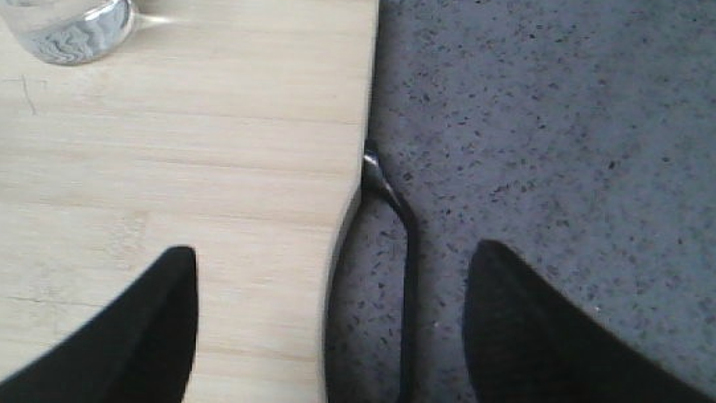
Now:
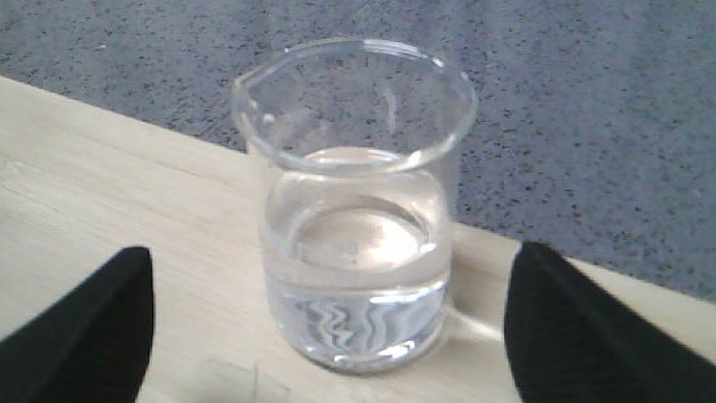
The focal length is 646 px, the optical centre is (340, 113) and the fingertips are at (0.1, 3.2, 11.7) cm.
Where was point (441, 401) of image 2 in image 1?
[135, 61]
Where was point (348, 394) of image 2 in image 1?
[82, 73]
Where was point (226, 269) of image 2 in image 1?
out of view
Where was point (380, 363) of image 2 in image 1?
[97, 53]
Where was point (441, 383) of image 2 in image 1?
[135, 53]
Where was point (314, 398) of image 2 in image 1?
[62, 81]
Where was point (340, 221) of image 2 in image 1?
out of view
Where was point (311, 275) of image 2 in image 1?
[37, 16]
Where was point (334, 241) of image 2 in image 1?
out of view
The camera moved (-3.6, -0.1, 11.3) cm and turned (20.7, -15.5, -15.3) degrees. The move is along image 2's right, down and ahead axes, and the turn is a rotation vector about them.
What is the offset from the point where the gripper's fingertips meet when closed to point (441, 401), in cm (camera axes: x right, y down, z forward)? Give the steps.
Match in image 1: (135, 61)
Lens distortion: small
Corrected for the turn = (135, 61) rotated by (-20.7, 15.5, 15.3) degrees = (302, 266)
Shift in x = 302 - 441 = -139 px
Pixels from centre = 302 - 340 = -38 px
Depth = (focal length * move right - pixels from centre * move ahead) / shift = (646 * (-3.6) - (-38) * 11.3) / (-139) = (-2325.6 - (-429.4)) / (-139) = -1896.2 / (-139) = 13.6 cm
Right of the camera = (x - centre x) * depth / focal length = (441 - 340) * 13.6 / 646 = 2.1 cm
Down from the camera = (y - centre y) * depth / focal length = (401 - 113) * 13.6 / 646 = 6.1 cm
From the fingertips = (right, down, depth) - fingertips = (2.1, 6.1, 13.6) - (0.1, 3.2, 11.7) = (2.0, 2.9, 1.9) cm
Between the fingers? no
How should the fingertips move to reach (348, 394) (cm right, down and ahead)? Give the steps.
Match in image 1: (82, 73)
Lens distortion: small
Corrected for the turn = (82, 73) rotated by (-20.7, 15.5, 15.3) degrees = (252, 263)
Shift in y = 263 - 394 = -131 px
Pixels from centre = 263 - 113 = 150 px
Depth = (focal length * move down - pixels from centre * move ahead) / shift = (646 * (-0.1) - 150 * 11.3) / (-131) = (-64.6 - 1695) / (-131) = -1759.6 / (-131) = 13.4 cm
Right of the camera = (x - centre x) * depth / focal length = (348 - 340) * 13.4 / 646 = 0.2 cm
Down from the camera = (y - centre y) * depth / focal length = (394 - 113) * 13.4 / 646 = 5.8 cm
From the fingertips = (right, down, depth) - fingertips = (0.2, 5.8, 13.4) - (0.1, 3.2, 11.7) = (0.1, 2.6, 1.7) cm
Between the fingers? no
